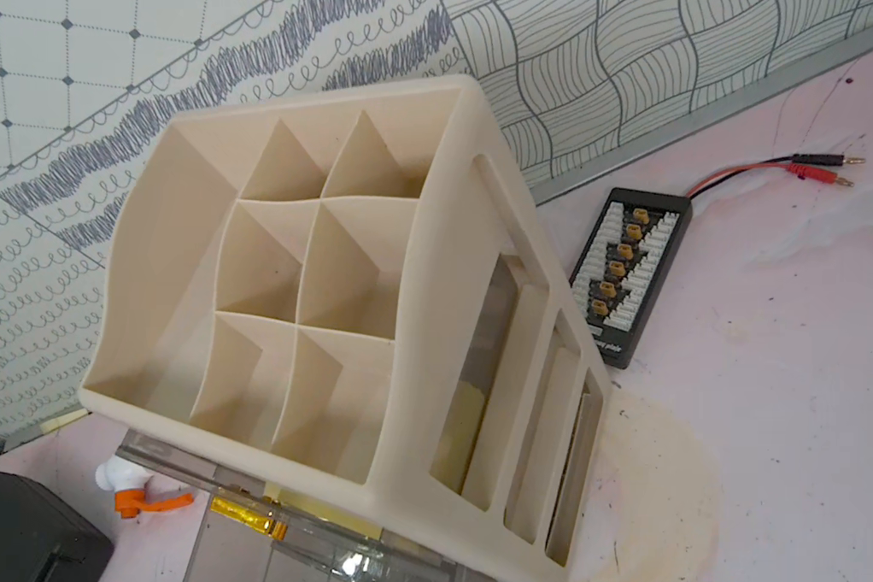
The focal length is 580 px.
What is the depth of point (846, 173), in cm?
43.5
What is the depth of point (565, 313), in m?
0.33
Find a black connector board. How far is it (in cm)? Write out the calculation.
Location: (626, 260)
Opposite edges: (581, 253), (660, 286)
Apparent size = √((660 - 581)² + (286 - 253)²) = 86 px
True size ≈ 6.9 cm
Depth = focal length · true size / apparent size = 580 · 6.9 / 86 = 46.5 cm
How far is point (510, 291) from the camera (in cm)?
29.2
